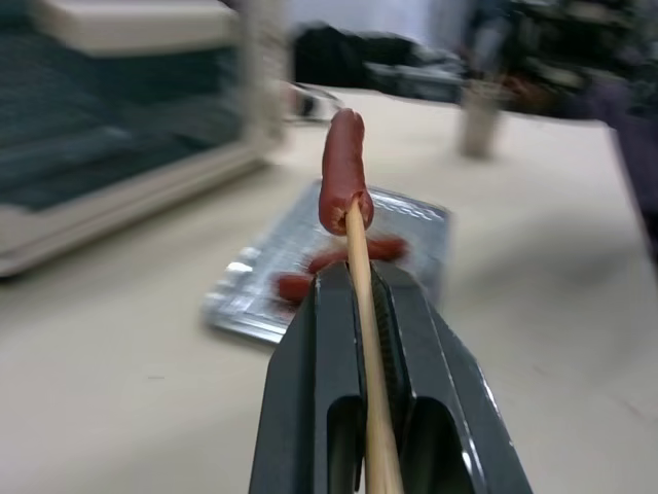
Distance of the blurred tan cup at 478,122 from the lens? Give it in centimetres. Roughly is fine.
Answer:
Its depth is about 52cm.
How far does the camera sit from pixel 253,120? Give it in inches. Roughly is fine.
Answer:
Estimated at 16in.
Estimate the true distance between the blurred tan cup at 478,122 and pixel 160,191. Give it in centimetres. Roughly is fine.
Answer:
That's roughly 40cm.
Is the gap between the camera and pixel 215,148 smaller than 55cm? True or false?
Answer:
True.
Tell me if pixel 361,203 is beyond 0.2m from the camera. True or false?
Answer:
False.
